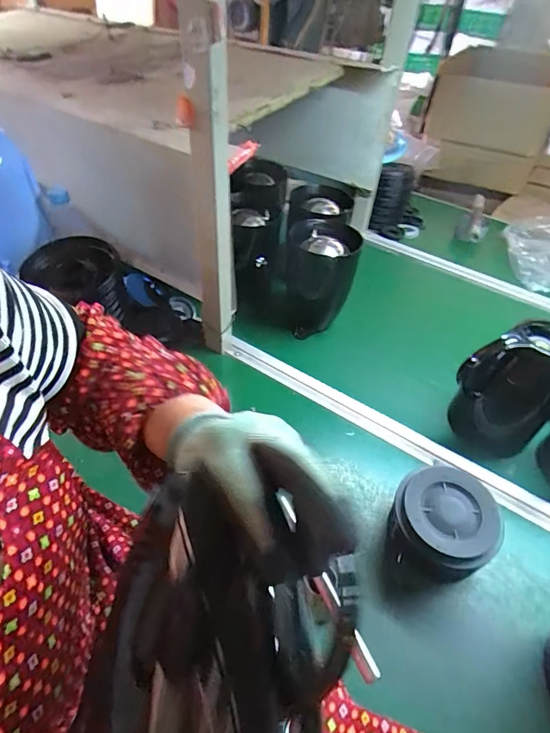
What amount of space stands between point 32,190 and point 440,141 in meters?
1.401

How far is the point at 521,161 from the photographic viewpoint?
151.8 cm

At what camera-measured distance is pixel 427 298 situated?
1007 mm

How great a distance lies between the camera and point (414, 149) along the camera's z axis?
1526mm

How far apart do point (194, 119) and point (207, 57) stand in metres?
0.069

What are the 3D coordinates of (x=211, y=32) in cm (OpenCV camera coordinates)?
(-6.7, -35.0, 44.1)

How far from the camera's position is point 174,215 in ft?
2.117

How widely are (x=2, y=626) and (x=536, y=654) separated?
1.779 feet

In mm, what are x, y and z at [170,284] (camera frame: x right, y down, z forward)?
(-198, -155, 799)

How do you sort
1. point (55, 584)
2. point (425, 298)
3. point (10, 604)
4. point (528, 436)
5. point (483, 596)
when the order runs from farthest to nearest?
point (425, 298) → point (528, 436) → point (483, 596) → point (55, 584) → point (10, 604)

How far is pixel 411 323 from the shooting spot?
103.7 centimetres

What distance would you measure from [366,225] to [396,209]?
0.310 feet

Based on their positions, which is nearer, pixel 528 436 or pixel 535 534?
pixel 535 534

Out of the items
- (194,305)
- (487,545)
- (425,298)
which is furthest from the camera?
(425,298)

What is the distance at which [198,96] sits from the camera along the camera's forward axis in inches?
19.28

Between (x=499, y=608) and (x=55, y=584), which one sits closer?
(x=55, y=584)

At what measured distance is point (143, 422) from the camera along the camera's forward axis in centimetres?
34.1

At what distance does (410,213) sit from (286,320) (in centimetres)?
55.7

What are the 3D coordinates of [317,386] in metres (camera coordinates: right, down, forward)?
(0.073, 0.035, 0.732)

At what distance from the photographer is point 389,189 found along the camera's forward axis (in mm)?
1066

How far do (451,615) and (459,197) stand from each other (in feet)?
5.408

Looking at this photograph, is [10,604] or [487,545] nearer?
[10,604]

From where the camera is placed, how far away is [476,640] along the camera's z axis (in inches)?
19.39
